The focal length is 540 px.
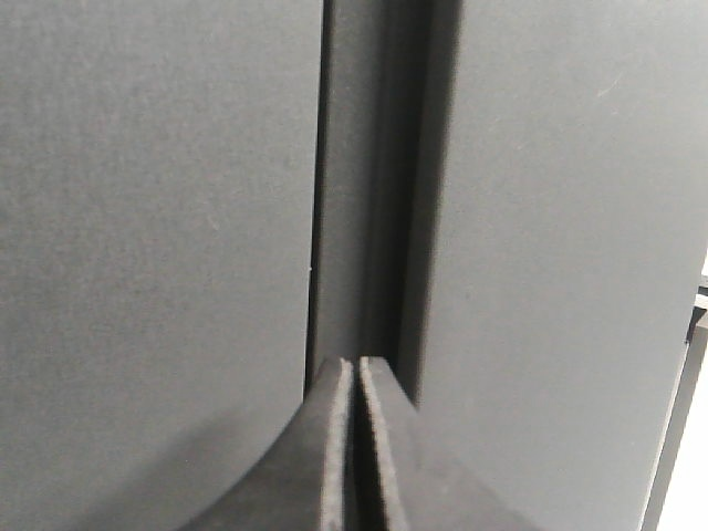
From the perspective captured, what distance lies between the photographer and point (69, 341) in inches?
4.22

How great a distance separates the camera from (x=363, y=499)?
8.5 centimetres

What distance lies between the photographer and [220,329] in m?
0.131

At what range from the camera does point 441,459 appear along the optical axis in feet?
0.249

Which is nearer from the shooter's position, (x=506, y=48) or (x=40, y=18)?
(x=40, y=18)

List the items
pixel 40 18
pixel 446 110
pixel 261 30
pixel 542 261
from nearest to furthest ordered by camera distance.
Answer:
pixel 40 18, pixel 261 30, pixel 446 110, pixel 542 261

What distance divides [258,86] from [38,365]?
0.236ft

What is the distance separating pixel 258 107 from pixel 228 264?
0.037 metres

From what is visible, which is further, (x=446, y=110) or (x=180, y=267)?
(x=446, y=110)

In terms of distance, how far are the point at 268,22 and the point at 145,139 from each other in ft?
0.124

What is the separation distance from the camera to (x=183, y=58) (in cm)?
10.9

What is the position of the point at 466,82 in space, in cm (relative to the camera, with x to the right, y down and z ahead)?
(3.2, -4.7, 15.9)

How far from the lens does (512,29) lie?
0.168 m

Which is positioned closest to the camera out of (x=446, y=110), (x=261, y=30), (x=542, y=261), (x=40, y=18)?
(x=40, y=18)

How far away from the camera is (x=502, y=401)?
24.1 cm

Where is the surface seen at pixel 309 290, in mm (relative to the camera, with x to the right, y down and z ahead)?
(-13, 13, 154)

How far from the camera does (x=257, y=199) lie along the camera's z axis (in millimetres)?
129

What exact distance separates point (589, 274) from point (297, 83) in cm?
21.1

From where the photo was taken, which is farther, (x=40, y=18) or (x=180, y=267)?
(x=180, y=267)

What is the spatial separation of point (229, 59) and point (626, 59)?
7.65 inches

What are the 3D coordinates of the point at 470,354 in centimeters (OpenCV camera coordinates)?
(4.3, 4.1, 20.4)

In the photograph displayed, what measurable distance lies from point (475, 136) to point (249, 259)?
0.268 feet

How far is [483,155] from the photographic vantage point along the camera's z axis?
0.175 m
